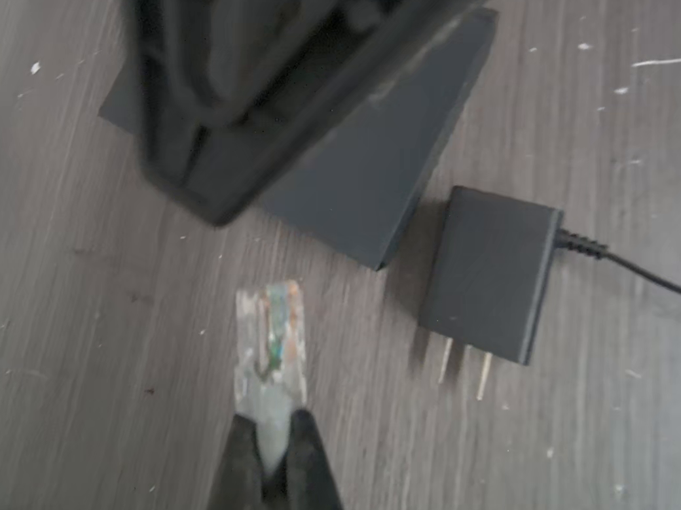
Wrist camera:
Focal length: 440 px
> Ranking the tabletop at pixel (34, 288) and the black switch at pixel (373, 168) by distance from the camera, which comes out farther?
My answer is the tabletop.
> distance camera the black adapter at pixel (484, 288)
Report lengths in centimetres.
15.9cm, roughly.
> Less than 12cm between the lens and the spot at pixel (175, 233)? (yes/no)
no
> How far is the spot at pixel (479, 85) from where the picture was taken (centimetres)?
About 19.2cm from the camera.
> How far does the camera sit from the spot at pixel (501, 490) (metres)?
Roughly 0.176m from the viewpoint.
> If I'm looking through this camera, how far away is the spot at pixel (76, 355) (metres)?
Its depth is about 0.219m.
